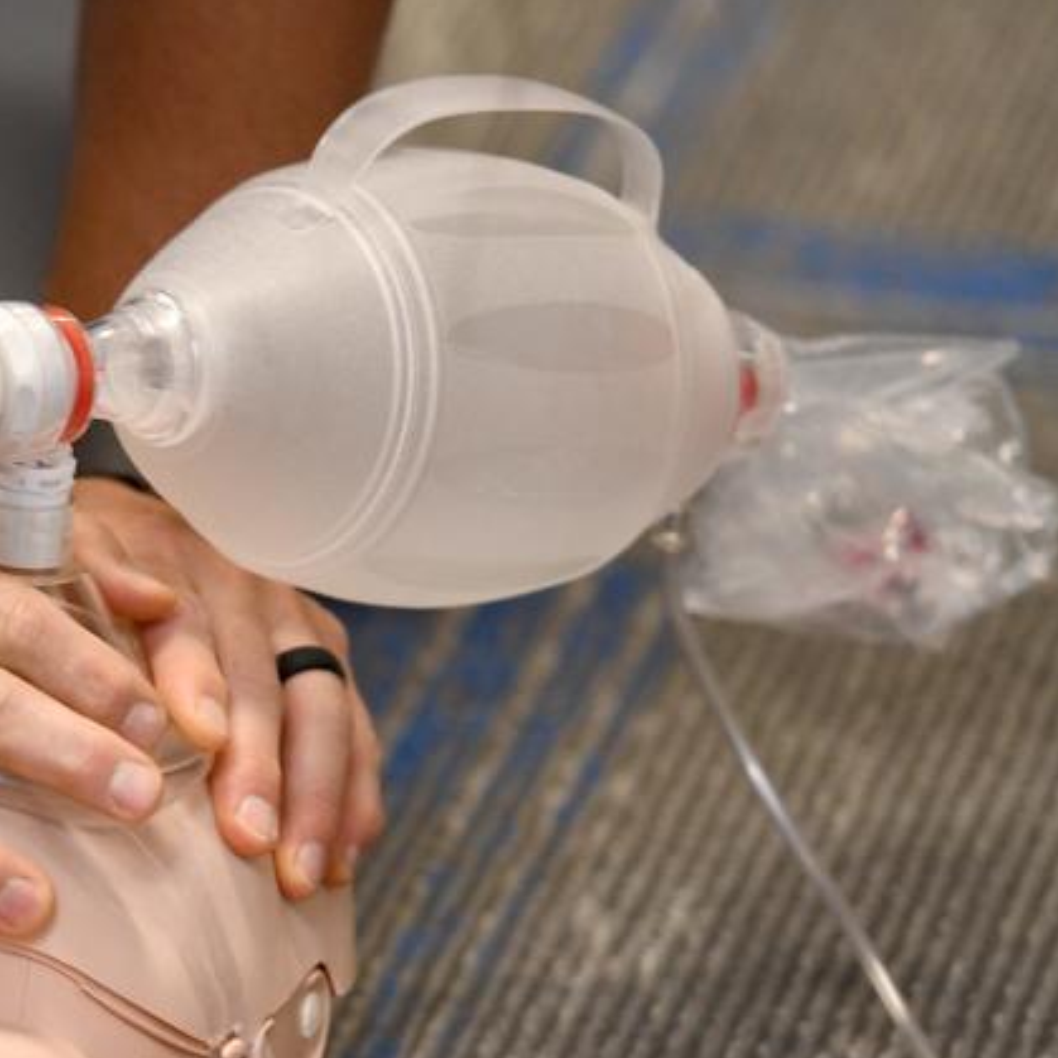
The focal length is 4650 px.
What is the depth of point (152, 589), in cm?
146.0
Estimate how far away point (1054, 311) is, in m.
2.102
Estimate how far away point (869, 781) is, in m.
1.751
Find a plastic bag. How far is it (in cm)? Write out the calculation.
Position in the image: (877, 493)
Opposite edges: (685, 579), (1023, 433)
Apparent size = √((1023 - 685)² + (579 - 433)²) = 368 px
Actual size ≈ 13.4 cm
Distance from the camera = focal length × actual size / apparent size = 4650 × 13.4 / 368 = 169.3 cm
